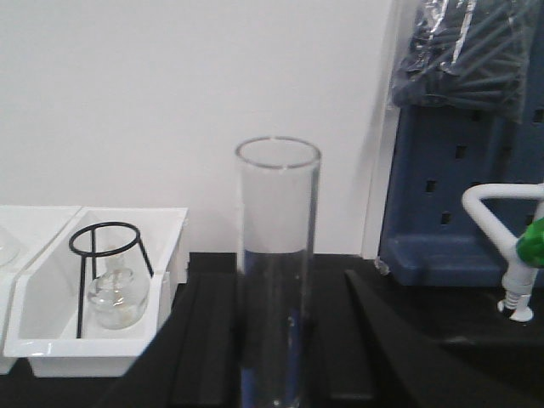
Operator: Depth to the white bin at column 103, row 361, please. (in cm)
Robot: 46.1 centimetres
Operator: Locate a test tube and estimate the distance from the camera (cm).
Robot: column 278, row 256, 9.9 centimetres
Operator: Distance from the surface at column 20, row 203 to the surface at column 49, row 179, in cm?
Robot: 6.8 centimetres
